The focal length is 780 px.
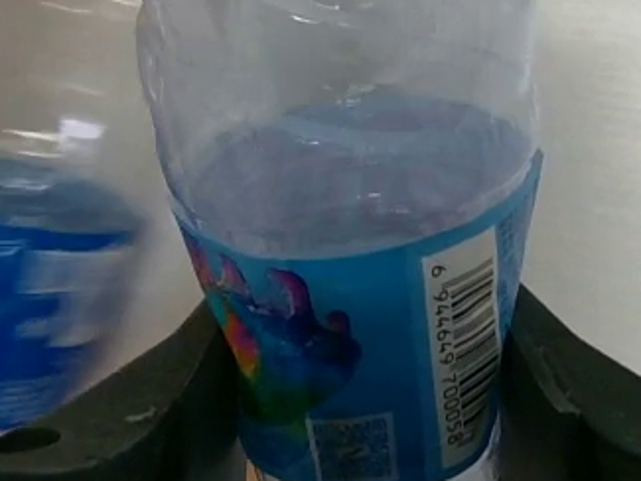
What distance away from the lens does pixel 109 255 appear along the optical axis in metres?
0.242

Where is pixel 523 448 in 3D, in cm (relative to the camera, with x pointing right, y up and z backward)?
(2.7, -2.8, -10.4)

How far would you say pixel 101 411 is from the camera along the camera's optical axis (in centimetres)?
8.9

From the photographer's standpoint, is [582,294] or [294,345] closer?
[294,345]

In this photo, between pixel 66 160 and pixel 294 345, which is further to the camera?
pixel 66 160

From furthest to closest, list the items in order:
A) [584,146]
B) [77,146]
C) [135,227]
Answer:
[77,146], [135,227], [584,146]

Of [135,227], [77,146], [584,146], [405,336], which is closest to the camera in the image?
[405,336]

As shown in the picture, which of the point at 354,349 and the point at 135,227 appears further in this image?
the point at 135,227

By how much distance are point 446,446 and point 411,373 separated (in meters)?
0.017

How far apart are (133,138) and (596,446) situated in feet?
0.750

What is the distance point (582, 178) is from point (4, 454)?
19.1cm

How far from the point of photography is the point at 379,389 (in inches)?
4.05

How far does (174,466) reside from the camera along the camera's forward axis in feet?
0.292

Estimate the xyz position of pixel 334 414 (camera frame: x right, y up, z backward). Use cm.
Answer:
(0.2, -2.3, -10.6)

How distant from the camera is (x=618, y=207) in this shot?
22.6 cm

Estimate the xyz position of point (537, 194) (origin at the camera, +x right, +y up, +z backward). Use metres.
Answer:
(0.066, 0.014, -0.232)

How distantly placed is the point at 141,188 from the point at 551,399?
210 mm

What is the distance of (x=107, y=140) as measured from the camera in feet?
0.905

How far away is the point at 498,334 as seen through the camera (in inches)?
4.31

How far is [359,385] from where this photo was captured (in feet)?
0.336

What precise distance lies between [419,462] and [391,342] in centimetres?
2.3

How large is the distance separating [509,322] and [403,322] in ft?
0.080

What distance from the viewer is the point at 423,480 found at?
4.52 inches
